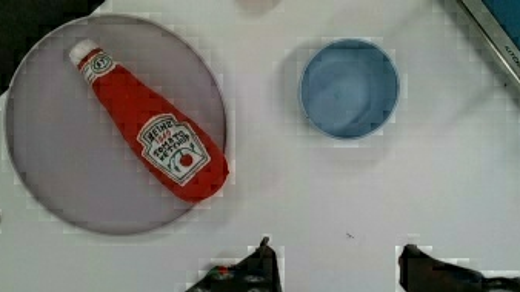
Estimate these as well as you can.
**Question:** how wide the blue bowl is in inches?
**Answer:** 4.4

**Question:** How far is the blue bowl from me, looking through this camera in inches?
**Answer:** 21.8

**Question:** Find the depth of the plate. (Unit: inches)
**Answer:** 21.6

